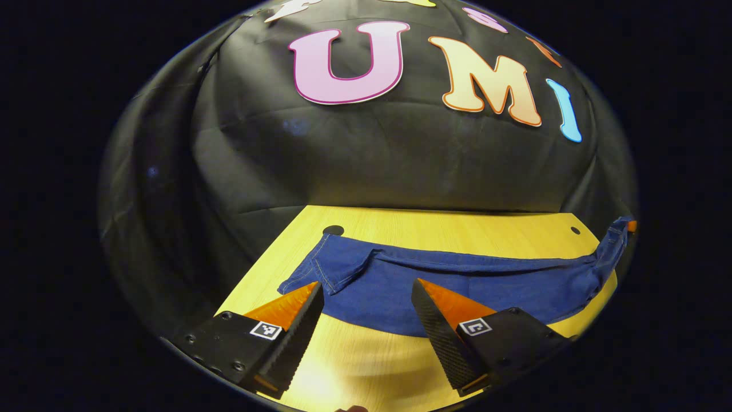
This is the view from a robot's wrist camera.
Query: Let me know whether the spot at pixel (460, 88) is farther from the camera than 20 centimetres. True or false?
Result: false
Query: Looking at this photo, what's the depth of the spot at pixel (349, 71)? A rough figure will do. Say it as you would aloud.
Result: twelve centimetres
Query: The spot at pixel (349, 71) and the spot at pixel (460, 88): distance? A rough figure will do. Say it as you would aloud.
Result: ten centimetres
